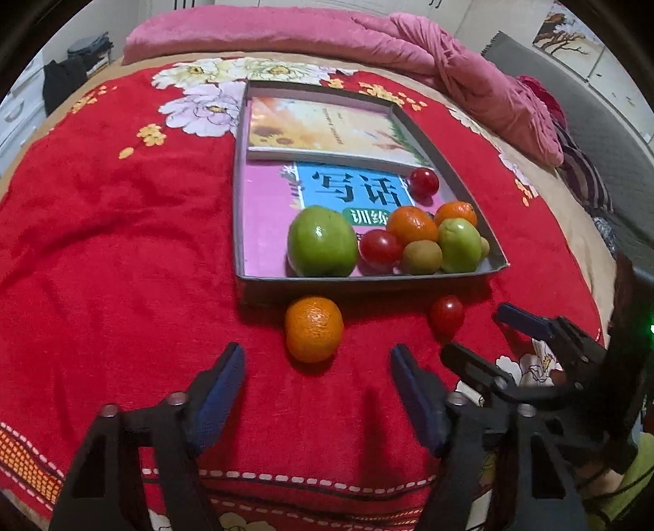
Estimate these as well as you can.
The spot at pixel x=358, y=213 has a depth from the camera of 0.212 meters.
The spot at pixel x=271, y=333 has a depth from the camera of 0.146 meters.
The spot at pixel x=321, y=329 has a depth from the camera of 0.131 meters.
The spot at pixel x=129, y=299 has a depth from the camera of 0.127 meters.
